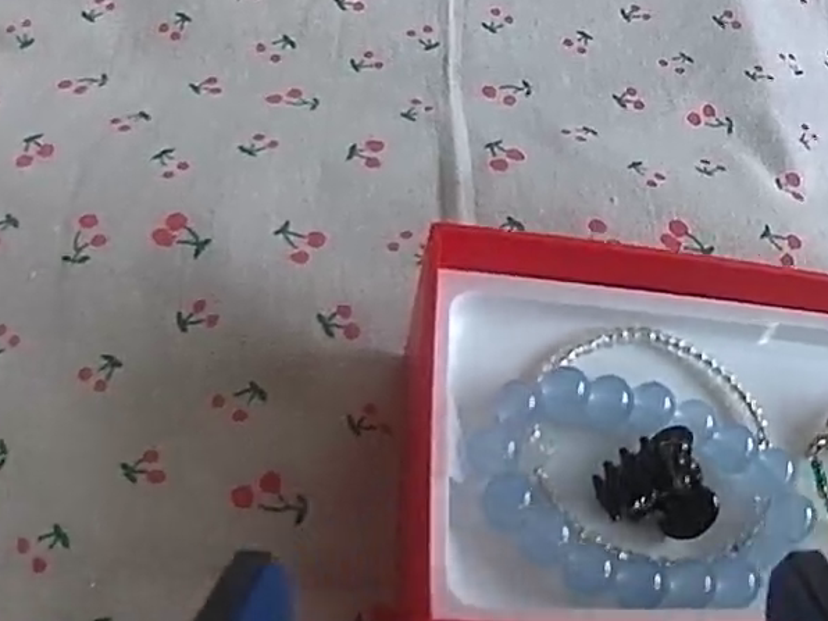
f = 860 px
Looking at the frame, which way is the black charm near (656, 482) from the red jewelry box near (502, 300), up or down?
down

Relative to the black charm near (656, 482), is the red jewelry box near (502, 300) on the left or the right in the image?
left

Does the black charm near (656, 482) measure over 1 centimetre across?
Yes

